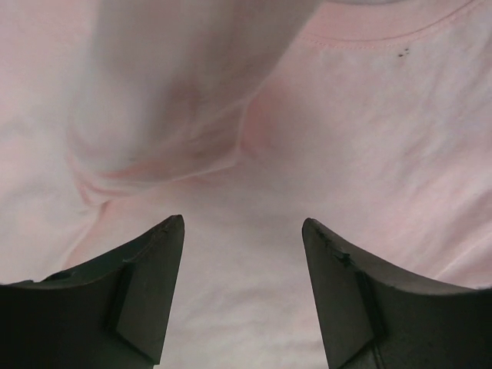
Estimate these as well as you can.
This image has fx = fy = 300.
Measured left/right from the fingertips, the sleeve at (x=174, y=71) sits 3.6 cm to the left.
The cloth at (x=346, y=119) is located 7.8 cm from the end effector's fingertips.
